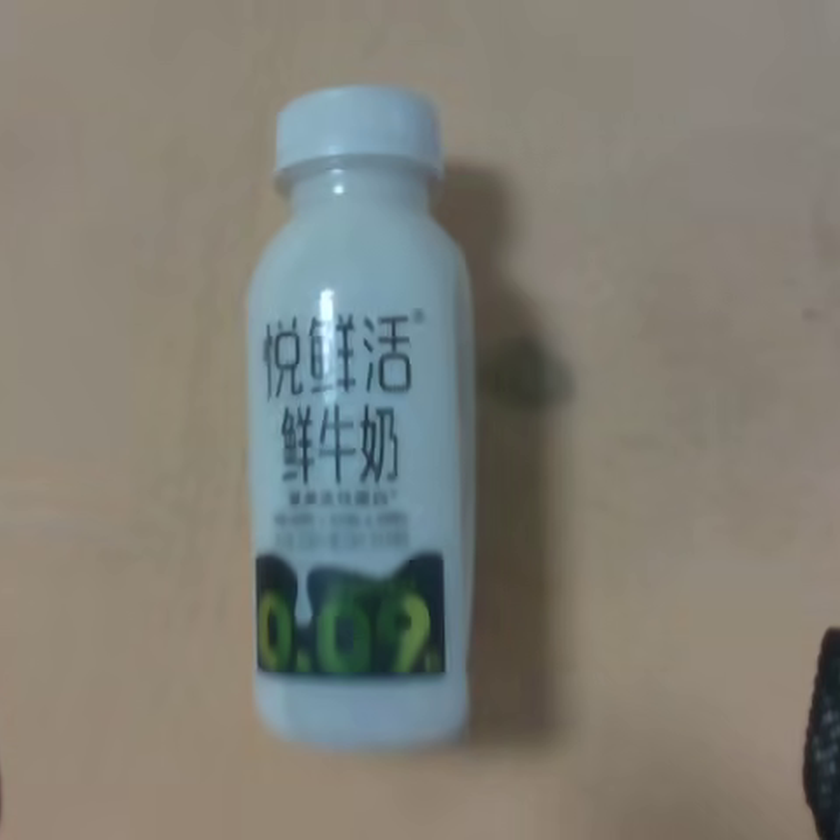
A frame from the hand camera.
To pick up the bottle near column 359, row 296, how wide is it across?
around 2.0 in
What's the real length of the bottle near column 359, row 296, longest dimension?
around 5.9 in
